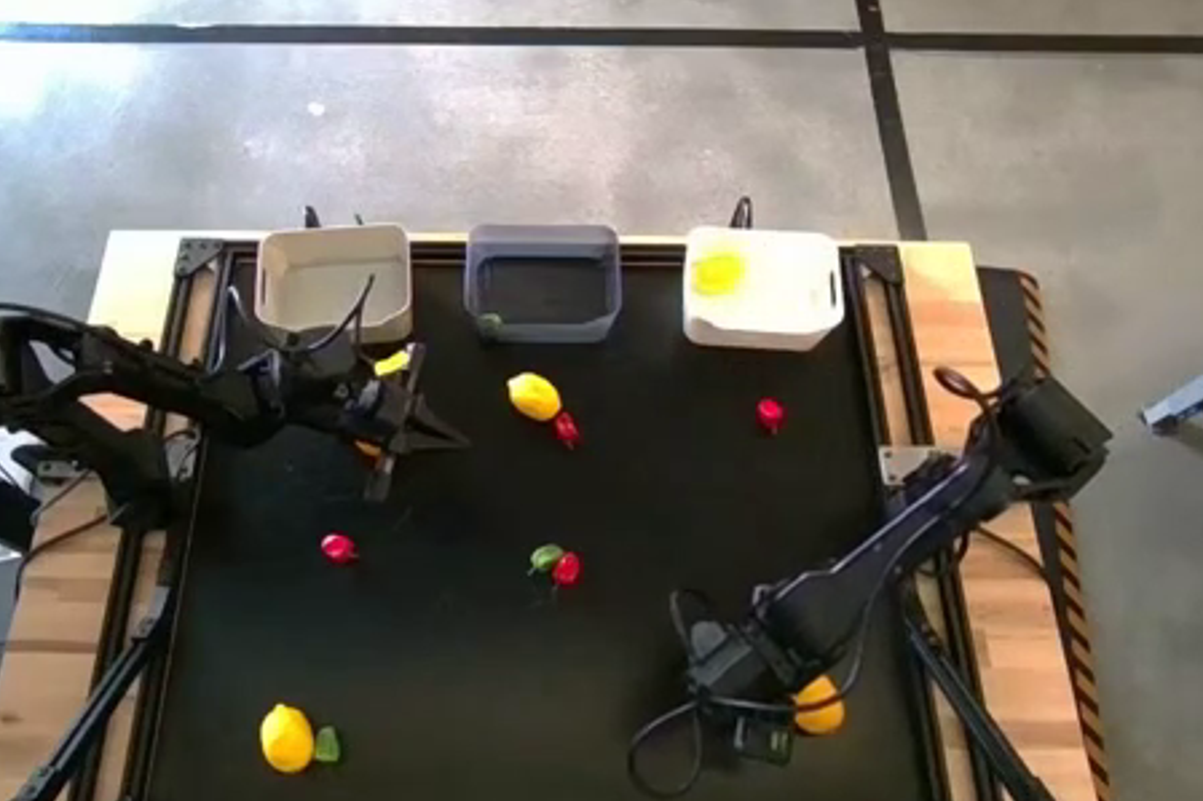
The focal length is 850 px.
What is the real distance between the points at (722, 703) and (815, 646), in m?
0.100
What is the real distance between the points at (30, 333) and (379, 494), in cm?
35.6
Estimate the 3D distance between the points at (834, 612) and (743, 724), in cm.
20.0
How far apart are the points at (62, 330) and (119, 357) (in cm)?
5.1
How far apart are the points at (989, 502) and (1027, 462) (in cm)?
9.0
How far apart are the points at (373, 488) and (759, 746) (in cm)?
46.2
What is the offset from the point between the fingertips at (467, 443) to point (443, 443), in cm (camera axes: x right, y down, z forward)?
-2.6, -0.1, -1.9
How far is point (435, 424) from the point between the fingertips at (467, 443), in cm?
4.5
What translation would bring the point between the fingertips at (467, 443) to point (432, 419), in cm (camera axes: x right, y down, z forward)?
-3.8, -2.8, -1.8
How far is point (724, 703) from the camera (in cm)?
75.4
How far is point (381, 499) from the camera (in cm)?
90.0
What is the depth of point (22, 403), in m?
0.685
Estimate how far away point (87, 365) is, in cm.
71.8
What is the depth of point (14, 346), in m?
0.702
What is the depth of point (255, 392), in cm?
89.1
